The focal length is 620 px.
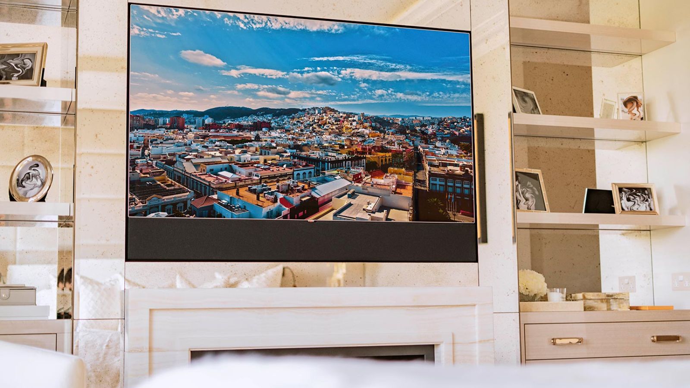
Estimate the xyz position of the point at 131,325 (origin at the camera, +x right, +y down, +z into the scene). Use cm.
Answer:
(-88, 54, 254)

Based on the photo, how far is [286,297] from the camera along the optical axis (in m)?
2.69

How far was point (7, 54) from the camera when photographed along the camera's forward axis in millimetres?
2898

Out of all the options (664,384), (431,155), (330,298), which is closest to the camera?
(664,384)

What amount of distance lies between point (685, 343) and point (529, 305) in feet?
2.85

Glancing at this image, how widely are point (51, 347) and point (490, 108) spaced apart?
238 cm

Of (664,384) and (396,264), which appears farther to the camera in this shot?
(396,264)

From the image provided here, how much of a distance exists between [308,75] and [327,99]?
0.50 feet

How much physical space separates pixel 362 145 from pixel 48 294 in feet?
5.36

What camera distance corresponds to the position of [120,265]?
277 centimetres

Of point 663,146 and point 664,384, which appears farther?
point 663,146

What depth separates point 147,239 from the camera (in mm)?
2809

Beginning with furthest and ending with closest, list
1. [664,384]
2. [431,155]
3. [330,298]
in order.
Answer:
[431,155] > [330,298] > [664,384]

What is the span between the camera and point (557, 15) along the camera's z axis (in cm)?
361

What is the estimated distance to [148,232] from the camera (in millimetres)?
2812

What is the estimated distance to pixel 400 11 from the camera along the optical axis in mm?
3266

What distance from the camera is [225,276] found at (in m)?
2.87

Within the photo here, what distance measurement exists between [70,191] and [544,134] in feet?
8.14

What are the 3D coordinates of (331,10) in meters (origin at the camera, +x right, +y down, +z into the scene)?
(-0.07, -0.94, 3.18)

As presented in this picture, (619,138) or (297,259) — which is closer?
(297,259)

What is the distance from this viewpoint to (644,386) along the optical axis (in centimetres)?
49

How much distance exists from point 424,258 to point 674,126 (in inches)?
65.9

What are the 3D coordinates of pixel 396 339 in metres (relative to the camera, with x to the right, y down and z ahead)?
(0.23, 0.66, 2.82)
